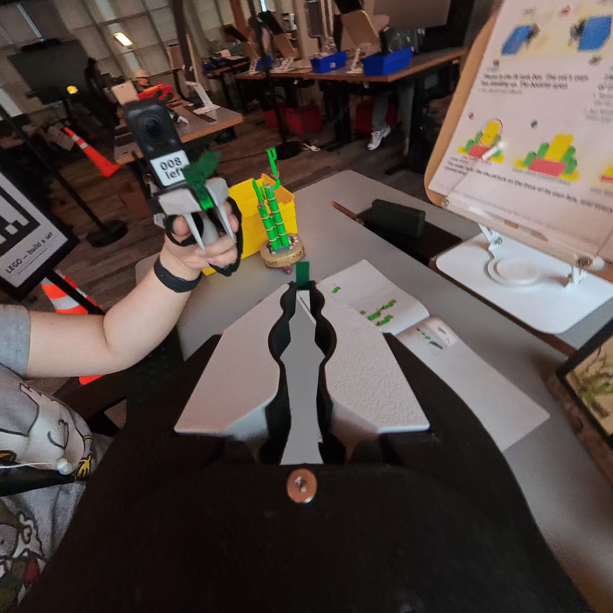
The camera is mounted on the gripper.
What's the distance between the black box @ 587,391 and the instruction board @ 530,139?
30.1 cm or so.
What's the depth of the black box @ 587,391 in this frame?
It's about 28.0 cm away.
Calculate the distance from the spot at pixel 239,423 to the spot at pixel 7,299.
It comes to 321.2 cm.
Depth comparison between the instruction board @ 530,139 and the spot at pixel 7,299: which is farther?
The spot at pixel 7,299 is deeper.
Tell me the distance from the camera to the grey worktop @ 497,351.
About 37.7 cm.
